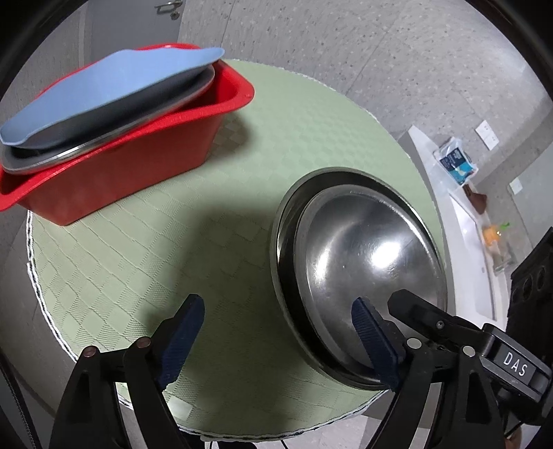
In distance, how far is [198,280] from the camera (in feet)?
0.520

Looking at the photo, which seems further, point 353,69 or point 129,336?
point 353,69

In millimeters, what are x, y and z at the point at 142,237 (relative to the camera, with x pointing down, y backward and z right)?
(-2, -155, -112)

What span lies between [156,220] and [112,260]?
5.3 centimetres

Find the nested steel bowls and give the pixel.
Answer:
[366,263]

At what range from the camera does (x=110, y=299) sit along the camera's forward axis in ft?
0.411

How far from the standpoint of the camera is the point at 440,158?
0.892m

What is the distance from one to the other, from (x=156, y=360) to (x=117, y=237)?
0.448 ft

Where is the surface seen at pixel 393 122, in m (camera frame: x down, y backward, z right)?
(-0.630, -0.906, 0.621)

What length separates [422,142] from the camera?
2.934 feet

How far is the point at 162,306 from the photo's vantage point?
0.140m

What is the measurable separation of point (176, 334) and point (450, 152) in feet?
4.446

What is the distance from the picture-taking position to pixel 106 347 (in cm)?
10.7

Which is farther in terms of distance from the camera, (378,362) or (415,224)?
(415,224)

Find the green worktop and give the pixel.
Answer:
(242, 193)

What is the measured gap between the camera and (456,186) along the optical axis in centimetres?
85.7

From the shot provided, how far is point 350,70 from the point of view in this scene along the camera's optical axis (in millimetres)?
734

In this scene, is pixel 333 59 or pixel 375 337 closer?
pixel 375 337

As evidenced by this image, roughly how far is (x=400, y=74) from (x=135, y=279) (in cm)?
118.8
